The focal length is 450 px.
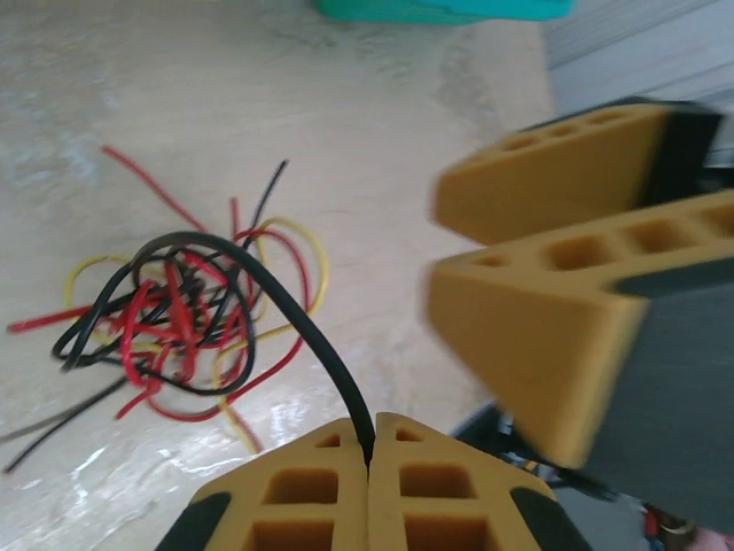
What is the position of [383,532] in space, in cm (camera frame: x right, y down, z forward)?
(0.3, 3.2, 5.5)

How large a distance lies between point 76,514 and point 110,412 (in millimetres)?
56

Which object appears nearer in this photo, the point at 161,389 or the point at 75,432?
the point at 75,432

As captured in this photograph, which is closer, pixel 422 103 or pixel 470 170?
pixel 470 170

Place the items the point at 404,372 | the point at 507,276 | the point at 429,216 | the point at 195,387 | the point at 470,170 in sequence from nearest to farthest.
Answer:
the point at 507,276
the point at 470,170
the point at 195,387
the point at 404,372
the point at 429,216

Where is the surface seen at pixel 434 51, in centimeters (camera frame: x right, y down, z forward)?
(7.2, -22.3, 44.8)

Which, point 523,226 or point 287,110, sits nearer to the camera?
point 523,226

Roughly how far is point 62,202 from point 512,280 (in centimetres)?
26.2

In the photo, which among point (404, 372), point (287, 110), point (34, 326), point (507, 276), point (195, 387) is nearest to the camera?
point (507, 276)

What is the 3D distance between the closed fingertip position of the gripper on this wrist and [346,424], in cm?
1.0

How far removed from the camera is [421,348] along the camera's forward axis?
1.387 feet

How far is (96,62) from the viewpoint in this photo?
0.852ft

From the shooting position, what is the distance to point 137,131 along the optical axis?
0.894 ft

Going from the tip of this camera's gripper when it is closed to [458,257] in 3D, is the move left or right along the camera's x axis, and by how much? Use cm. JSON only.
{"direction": "right", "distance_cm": 1.8}

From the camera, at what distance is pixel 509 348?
0.075m

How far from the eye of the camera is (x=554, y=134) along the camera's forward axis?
12.9 centimetres

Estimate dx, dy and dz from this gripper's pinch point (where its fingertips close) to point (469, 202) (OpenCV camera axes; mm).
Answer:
(31, -55, 40)

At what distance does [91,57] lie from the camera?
0.258 meters

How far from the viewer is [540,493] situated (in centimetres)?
6.2

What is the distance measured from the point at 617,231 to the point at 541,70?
604mm

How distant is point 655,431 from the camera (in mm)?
68

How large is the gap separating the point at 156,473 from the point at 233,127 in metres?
0.231

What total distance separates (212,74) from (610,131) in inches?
10.61

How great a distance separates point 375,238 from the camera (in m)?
0.392

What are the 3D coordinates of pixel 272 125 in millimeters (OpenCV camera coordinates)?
(-67, -109, 331)

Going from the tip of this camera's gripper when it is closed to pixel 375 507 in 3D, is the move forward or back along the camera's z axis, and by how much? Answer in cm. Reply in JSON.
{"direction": "back", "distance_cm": 3.4}

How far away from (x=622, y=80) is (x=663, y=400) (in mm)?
671
